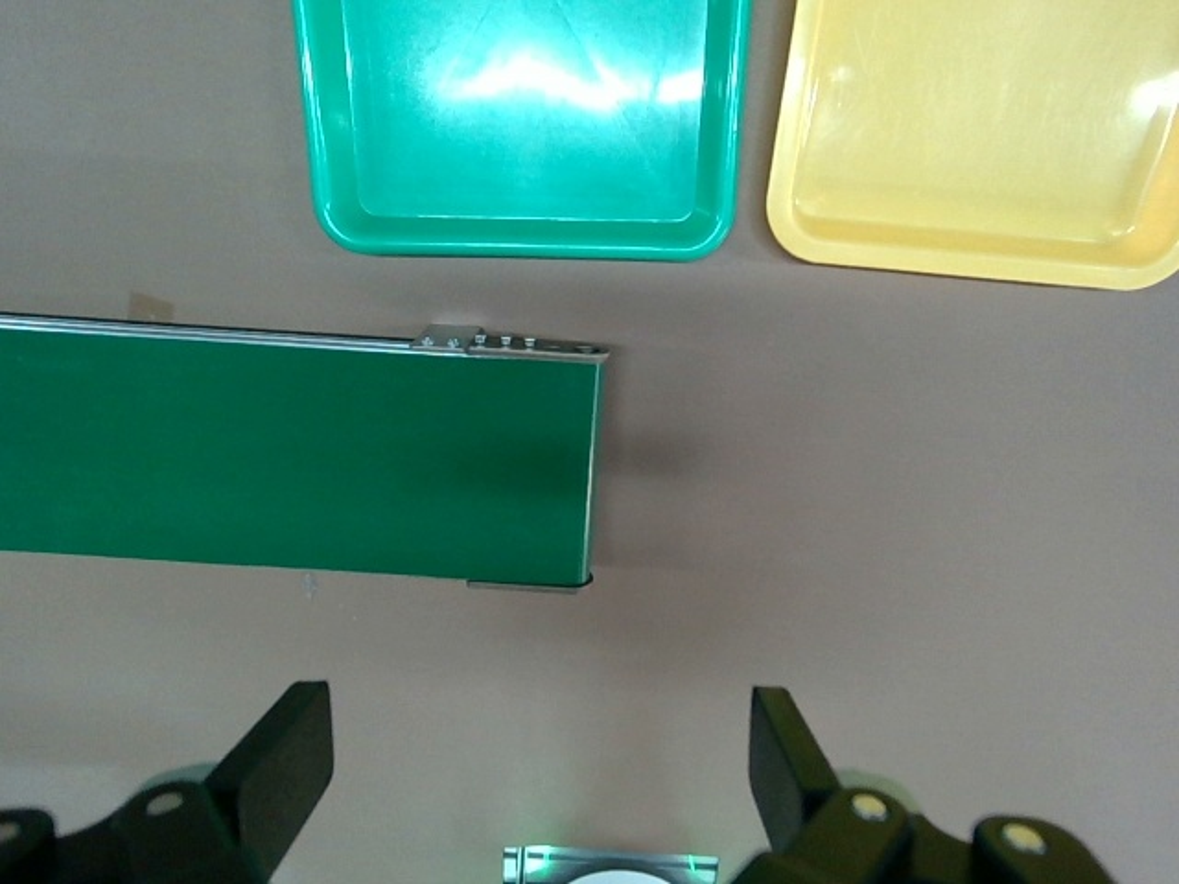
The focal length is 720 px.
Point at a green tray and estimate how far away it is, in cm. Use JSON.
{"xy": [481, 127], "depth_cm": 43.0}
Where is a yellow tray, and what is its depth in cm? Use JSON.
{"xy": [992, 139], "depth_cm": 42.8}
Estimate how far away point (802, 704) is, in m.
0.580
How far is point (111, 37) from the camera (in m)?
0.416
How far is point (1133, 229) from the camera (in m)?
0.443
